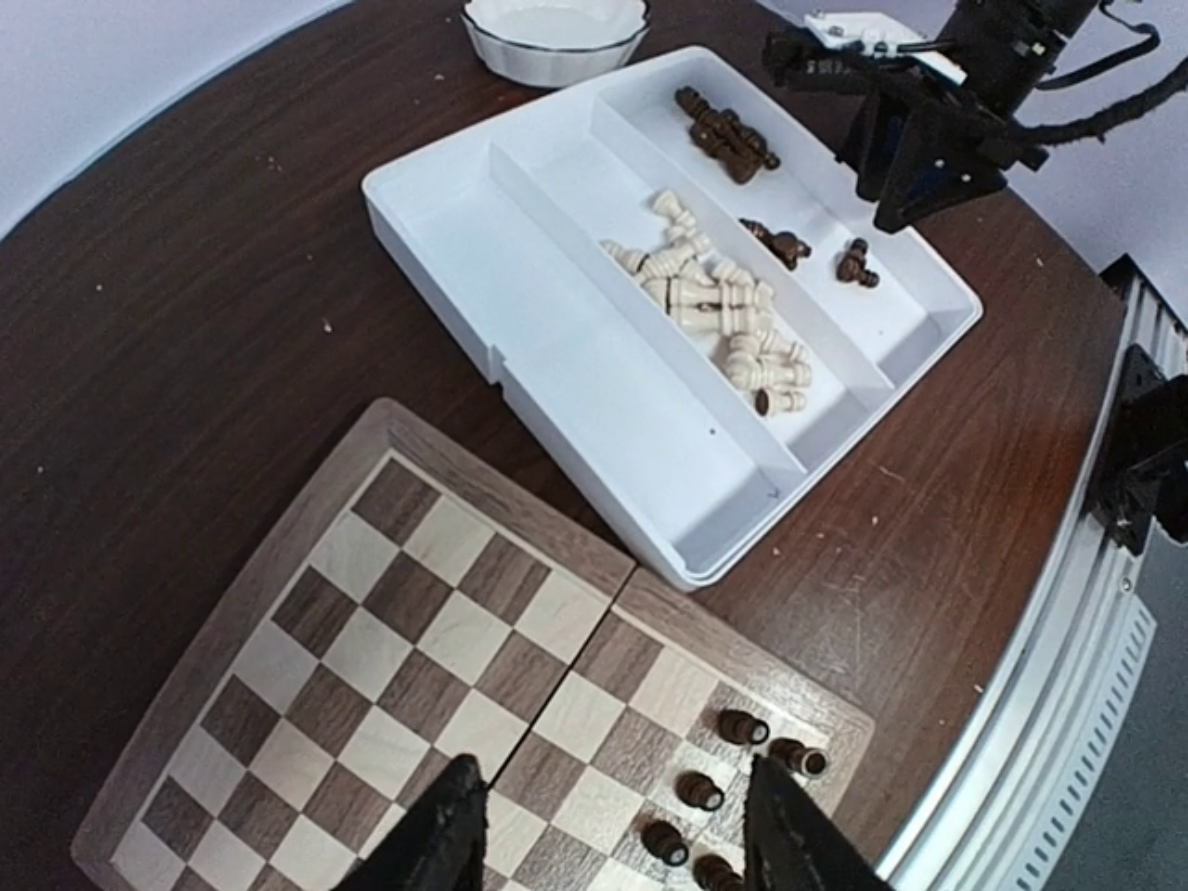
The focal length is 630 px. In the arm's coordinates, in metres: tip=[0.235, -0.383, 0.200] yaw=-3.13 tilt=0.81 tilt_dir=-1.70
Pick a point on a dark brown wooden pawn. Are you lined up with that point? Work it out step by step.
Dark brown wooden pawn: at (661, 839)
Spot straight below the gripper: (557, 731)
Offset right in the picture ~ 0.041 m
Offset up in the picture ~ -0.046 m
Picture right, in the arm's axes = (cos(yaw), sin(yaw)) = (cos(-3.13), sin(-3.13)) = (-1.000, -0.012)
Picture up, in the arm's axes = (-sin(yaw), cos(yaw)) = (0.012, -1.000)
Move = offset right * picture right + offset up * picture up = 0.041 * (-1.000, -0.012) + (-0.046) * (0.012, -1.000) = (-0.042, 0.046) m
Goal = tip + move = (0.235, -0.383) + (-0.042, 0.046) = (0.193, -0.337) m
Length of the move = sqrt((-0.042)**2 + 0.046**2) = 0.062 m
Lined up (within 0.02 m)? 0.062 >= 0.02, so no
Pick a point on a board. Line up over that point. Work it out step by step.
Board: at (422, 620)
Spot straight below the gripper: (557, 731)
Offset right in the picture ~ -0.058 m
Offset up in the picture ~ 0.044 m
Picture right, in the arm's axes = (cos(yaw), sin(yaw)) = (cos(-3.13), sin(-3.13)) = (-1.000, -0.012)
Picture up, in the arm's axes = (-sin(yaw), cos(yaw)) = (0.012, -1.000)
Move = offset right * picture right + offset up * picture up = -0.058 * (-1.000, -0.012) + 0.044 * (0.012, -1.000) = (0.059, -0.043) m
Goal = tip + move = (0.235, -0.383) + (0.059, -0.043) = (0.294, -0.426) m
Length of the move = sqrt(0.059**2 + (-0.043)**2) = 0.073 m
Lined up before the move (within 0.02 m)? 0.073 >= 0.02, so no
